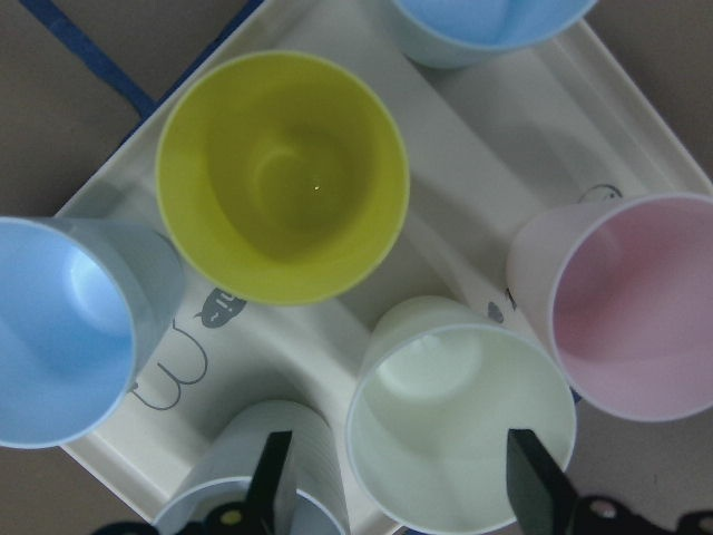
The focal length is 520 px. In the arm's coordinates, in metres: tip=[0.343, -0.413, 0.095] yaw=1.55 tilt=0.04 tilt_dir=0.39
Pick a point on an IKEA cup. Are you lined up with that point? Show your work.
IKEA cup: pixel (449, 379)
Going straight down, the gripper lands at: (383, 360)
Offset right in the picture ≈ 0.032 m
Offset up in the picture ≈ -0.010 m
Picture right, in the arm's axes = (cos(yaw), sin(yaw)) = (cos(1.55), sin(1.55)) = (0.021, 1.000)
Picture up, in the arm's axes = (-sin(yaw), cos(yaw)) = (-1.000, 0.021)
Move = offset right × picture right + offset up × picture up = 0.032 × (0.021, 1.000) + (-0.010) × (-1.000, 0.021) = (0.011, 0.032) m
Target = tip + move = (0.343, -0.413) + (0.011, 0.032) = (0.354, -0.381) m
Length of the move = √(0.011² + 0.032²) = 0.034 m
Lined up (within 0.02 m)? 0.034 ≥ 0.02, so no
